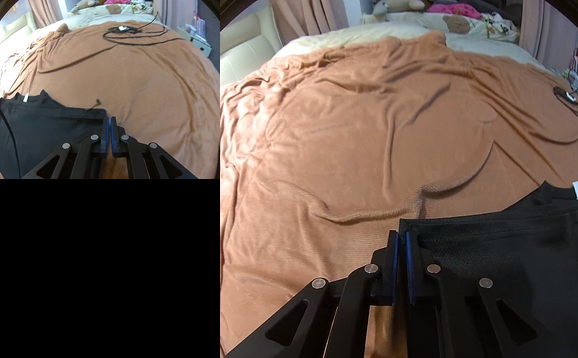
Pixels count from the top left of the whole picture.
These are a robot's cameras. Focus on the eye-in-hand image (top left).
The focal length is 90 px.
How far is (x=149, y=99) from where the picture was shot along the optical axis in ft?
0.481

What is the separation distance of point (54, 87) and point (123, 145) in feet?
0.658

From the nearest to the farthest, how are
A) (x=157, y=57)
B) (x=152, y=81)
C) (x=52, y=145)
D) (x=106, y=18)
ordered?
(x=52, y=145) < (x=152, y=81) < (x=157, y=57) < (x=106, y=18)

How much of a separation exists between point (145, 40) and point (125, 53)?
0.354 ft

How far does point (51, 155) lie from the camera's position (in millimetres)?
45

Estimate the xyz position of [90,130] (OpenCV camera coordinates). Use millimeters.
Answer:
(-28, 58, 121)

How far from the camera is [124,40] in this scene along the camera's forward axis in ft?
0.887

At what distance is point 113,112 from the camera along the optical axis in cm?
14.1

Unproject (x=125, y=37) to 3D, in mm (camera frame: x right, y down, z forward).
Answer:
(53, -179, 278)

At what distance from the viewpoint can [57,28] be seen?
0.555 m

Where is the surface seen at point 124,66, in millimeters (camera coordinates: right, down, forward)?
(34, -53, 204)

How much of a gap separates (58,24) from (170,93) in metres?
1.022

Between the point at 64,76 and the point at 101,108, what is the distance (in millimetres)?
136

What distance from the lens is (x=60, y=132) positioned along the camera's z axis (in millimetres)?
119

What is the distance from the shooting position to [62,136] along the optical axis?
114 millimetres

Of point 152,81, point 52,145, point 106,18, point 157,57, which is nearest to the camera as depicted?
point 52,145

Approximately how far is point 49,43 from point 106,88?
453mm

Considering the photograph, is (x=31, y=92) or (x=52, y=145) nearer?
(x=52, y=145)

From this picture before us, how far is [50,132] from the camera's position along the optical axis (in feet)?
0.389

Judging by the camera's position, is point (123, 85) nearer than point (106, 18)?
Yes

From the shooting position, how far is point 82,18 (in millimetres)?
698

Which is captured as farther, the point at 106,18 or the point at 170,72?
the point at 106,18

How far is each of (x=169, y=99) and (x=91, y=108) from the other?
136 mm
